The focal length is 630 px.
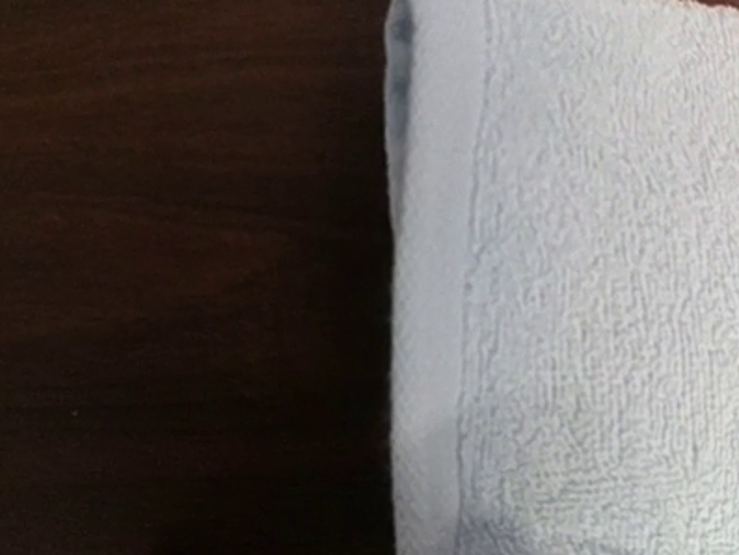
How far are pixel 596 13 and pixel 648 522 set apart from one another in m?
0.094

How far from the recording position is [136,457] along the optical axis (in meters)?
0.103

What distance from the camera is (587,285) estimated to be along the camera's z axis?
0.105 m

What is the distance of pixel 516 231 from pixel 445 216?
14 millimetres

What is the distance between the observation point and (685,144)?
112 millimetres

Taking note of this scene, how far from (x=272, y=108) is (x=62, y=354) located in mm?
62

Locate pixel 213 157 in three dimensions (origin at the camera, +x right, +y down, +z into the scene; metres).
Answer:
(-0.029, -0.023, 0.115)

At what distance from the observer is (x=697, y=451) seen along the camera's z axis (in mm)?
102

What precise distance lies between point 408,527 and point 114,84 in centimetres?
10.1

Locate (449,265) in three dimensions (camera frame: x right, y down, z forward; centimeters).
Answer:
(1.3, -0.2, 9.7)

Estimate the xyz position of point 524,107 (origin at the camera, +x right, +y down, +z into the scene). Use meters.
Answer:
(0.026, -0.029, 0.102)

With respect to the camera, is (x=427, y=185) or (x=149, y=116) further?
(x=149, y=116)

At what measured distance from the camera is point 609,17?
0.360 ft

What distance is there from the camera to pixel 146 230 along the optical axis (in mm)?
111

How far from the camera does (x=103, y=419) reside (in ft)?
0.339

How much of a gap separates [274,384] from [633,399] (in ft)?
0.207

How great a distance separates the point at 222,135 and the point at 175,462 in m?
0.062

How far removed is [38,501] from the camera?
0.099m

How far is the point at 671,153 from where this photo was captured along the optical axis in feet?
0.364
